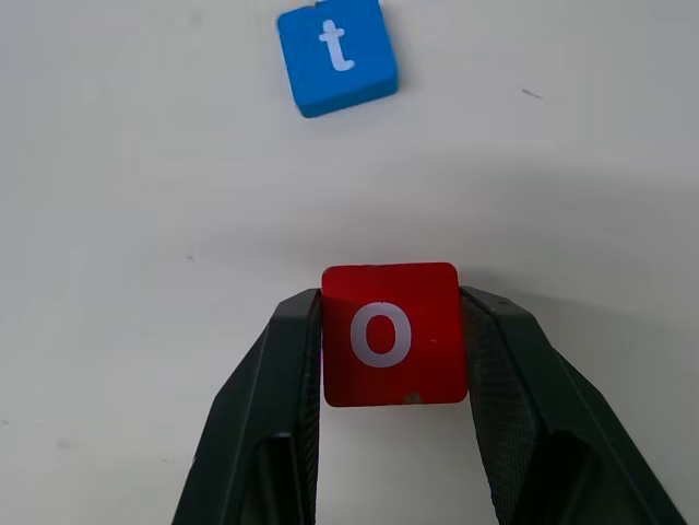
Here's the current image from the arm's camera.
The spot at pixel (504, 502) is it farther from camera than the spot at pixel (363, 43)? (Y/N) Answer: N
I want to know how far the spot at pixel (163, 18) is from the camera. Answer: It's about 15.1 cm away.
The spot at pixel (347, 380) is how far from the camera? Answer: I'd say 9.2 cm.
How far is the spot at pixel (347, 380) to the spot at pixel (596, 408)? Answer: Looks like 4.7 cm.
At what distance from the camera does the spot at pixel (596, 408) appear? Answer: It's about 6.2 cm away.
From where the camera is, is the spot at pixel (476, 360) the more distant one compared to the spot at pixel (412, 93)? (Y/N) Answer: N
